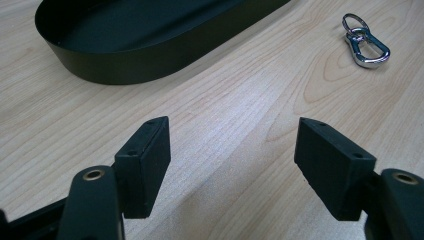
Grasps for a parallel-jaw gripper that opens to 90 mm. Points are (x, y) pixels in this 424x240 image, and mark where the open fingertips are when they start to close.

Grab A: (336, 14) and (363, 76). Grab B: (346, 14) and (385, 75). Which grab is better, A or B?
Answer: B

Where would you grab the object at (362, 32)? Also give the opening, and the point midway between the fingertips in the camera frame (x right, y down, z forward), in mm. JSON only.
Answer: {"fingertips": [[339, 15], [382, 75]], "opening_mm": 85, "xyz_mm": [128, -69, 189]}

